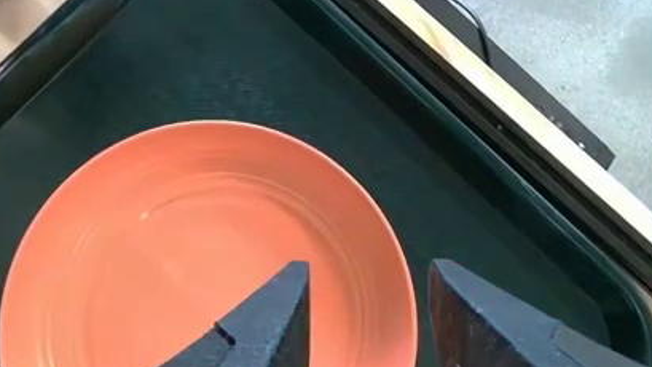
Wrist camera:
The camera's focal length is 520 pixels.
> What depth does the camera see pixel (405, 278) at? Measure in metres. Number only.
0.306
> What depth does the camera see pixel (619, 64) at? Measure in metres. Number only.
1.213
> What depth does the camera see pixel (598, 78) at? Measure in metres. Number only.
1.208
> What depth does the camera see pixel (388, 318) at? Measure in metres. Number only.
0.315
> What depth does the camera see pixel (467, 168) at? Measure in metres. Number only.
0.344
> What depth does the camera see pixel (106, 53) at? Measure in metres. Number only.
0.363
